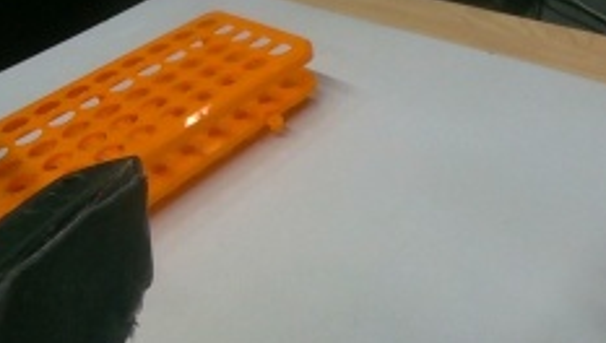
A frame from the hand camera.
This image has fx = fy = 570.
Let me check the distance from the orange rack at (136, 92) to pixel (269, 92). roughly 8.9 centimeters
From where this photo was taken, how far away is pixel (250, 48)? roughly 41.2 centimeters
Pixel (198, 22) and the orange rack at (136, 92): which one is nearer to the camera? the orange rack at (136, 92)
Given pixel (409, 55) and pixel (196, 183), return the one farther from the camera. pixel (409, 55)
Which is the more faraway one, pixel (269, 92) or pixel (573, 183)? pixel (269, 92)
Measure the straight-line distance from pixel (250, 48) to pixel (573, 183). roughly 23.8 centimeters
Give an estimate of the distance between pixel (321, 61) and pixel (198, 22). roughly 10.3 centimeters
